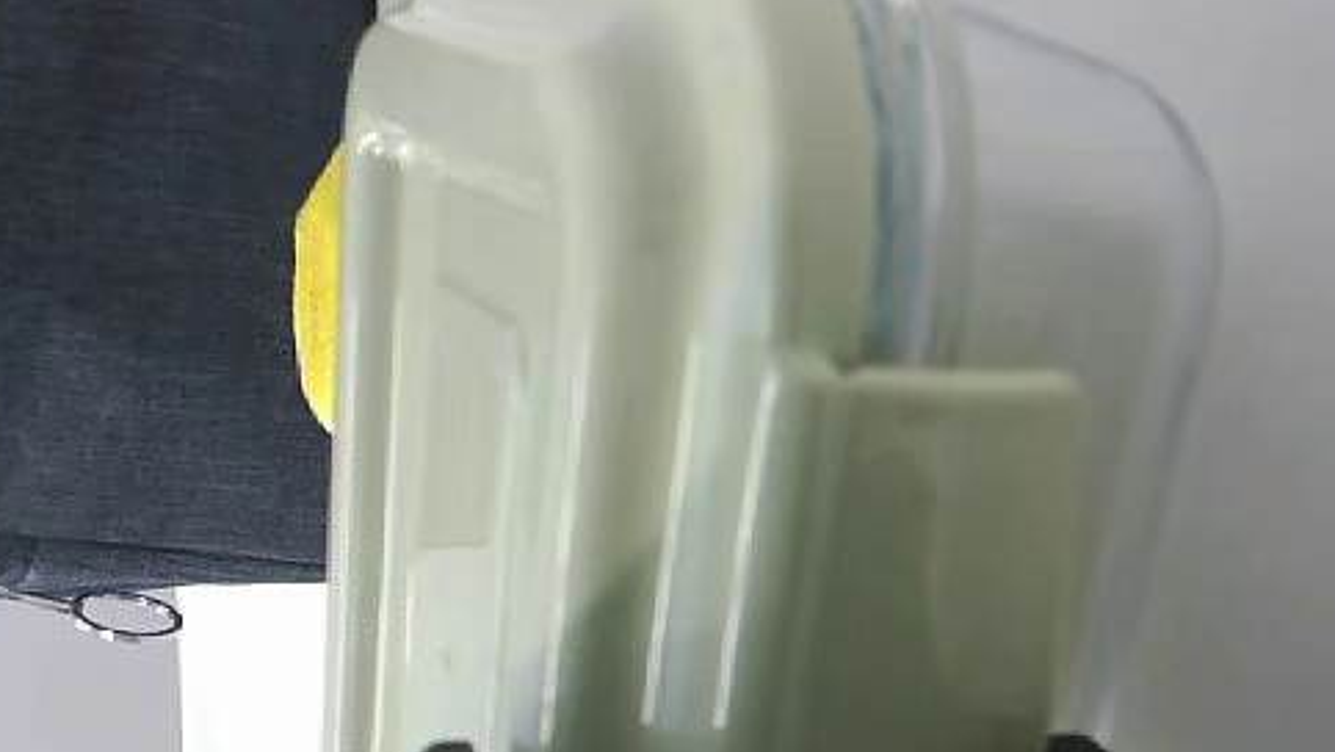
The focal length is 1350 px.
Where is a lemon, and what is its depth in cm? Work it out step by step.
Location: (313, 280)
Edge pixels: (315, 415), (318, 175)
Span in the image = sqrt((318 - 315)^2 + (415 - 175)^2) = 240 px
Actual span: about 4.5 cm
Distance = focal length * actual span / span in the image = 1350 * 4.5 / 240 = 25.3 cm
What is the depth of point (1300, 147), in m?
0.113
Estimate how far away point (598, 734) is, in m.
0.097
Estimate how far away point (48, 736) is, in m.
0.995
